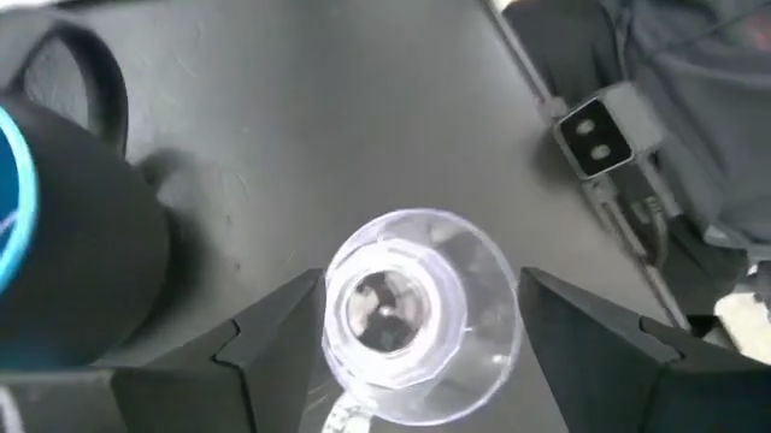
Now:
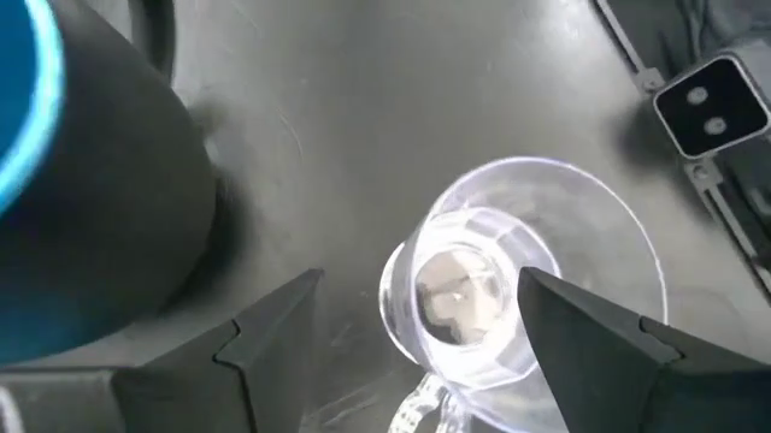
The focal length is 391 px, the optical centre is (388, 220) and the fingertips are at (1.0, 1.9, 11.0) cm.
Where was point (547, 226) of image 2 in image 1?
[454, 249]
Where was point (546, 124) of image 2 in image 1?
[468, 151]
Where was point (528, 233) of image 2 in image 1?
[437, 258]
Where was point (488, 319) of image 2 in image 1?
[413, 327]
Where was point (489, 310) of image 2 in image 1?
[414, 319]
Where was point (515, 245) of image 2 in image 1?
[431, 266]
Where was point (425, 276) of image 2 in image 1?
[356, 293]
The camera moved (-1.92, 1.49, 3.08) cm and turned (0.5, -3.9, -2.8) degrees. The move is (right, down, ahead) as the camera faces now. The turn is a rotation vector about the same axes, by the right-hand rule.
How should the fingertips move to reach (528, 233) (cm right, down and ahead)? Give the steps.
In image 1: (437, 258)
Lens distortion: small
With the camera's turn undone = (437, 258) rotated by (-0.5, 3.9, 2.8) degrees = (462, 265)
Shift in x = 462 - 528 = -66 px
Pixels from centre = 462 - 388 = 74 px
Depth = (focal length * move right - pixels from centre * move ahead) / shift = (391 * (-1.92) - 74 * 3.08) / (-66) = (-750.72 - 227.92) / (-66) = -978.64 / (-66) = 14.8 cm
Right of the camera = (x - centre x) * depth / focal length = (528 - 388) * 14.8 / 391 = 5.3 cm
Down from the camera = (y - centre y) * depth / focal length = (233 - 220) * 14.8 / 391 = 0.5 cm
Offset = (right, down, depth) - fingertips = (5.3, 0.5, 14.8) - (1.0, 1.9, 11.0) = (4.3, -1.4, 3.8) cm
Would the fingertips close on that exact spot? no
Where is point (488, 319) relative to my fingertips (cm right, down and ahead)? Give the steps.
In image 1: (413, 327)
Lens distortion: small
With the camera's turn undone = (413, 327) rotated by (-0.5, 3.9, 2.8) degrees = (435, 333)
Shift in x = 435 - 488 = -53 px
Pixels from centre = 435 - 388 = 47 px
Depth = (focal length * move right - pixels from centre * move ahead) / shift = (391 * (-1.92) - 47 * 3.08) / (-53) = (-750.72 - 144.76) / (-53) = -895.48 / (-53) = 16.9 cm
Right of the camera = (x - centre x) * depth / focal length = (488 - 388) * 16.9 / 391 = 4.3 cm
Down from the camera = (y - centre y) * depth / focal length = (319 - 220) * 16.9 / 391 = 4.3 cm
Offset = (right, down, depth) - fingertips = (4.3, 4.3, 16.9) - (1.0, 1.9, 11.0) = (3.3, 2.4, 5.9) cm
Would the fingertips close on that exact spot? no
